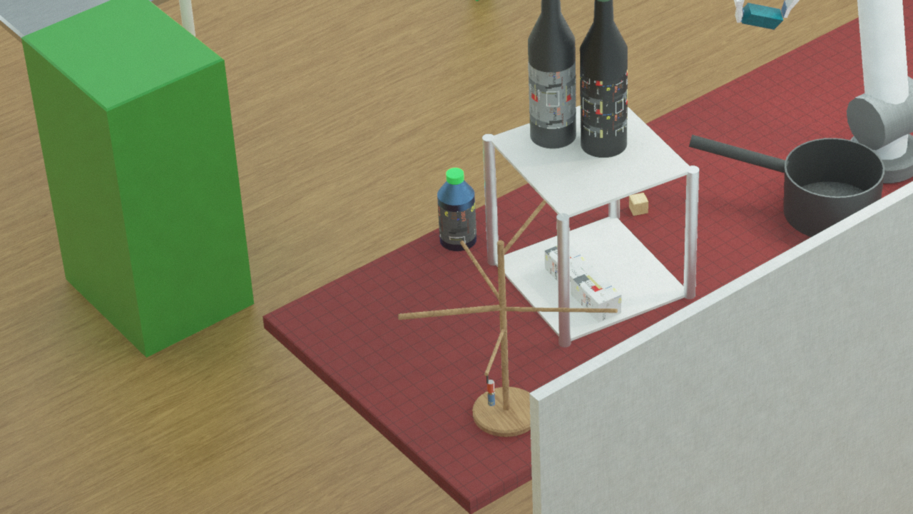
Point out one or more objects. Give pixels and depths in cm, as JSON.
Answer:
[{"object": "block", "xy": [638, 204], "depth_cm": 415.2}, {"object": "pot", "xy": [817, 178], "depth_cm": 420.8}]

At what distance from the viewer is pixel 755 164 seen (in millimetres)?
4122

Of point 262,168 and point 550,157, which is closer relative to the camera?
point 550,157

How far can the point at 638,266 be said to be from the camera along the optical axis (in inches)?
159.42

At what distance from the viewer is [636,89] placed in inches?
237.38

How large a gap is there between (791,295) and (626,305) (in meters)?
0.469

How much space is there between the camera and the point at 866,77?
13.580ft

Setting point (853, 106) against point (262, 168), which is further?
point (262, 168)

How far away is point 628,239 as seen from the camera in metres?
4.107

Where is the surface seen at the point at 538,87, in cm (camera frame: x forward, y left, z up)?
(382.0, -13.0, 27.1)

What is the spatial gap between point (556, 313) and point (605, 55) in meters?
0.469

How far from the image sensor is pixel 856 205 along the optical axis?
13.275 feet

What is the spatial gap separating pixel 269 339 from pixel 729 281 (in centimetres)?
159.0

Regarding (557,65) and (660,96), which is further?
(660,96)

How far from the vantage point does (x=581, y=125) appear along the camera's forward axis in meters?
3.854

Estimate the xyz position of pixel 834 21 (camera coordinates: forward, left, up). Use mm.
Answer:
(6231, -984, 612)

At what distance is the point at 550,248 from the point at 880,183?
57.4cm

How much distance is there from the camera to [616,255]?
4075 millimetres
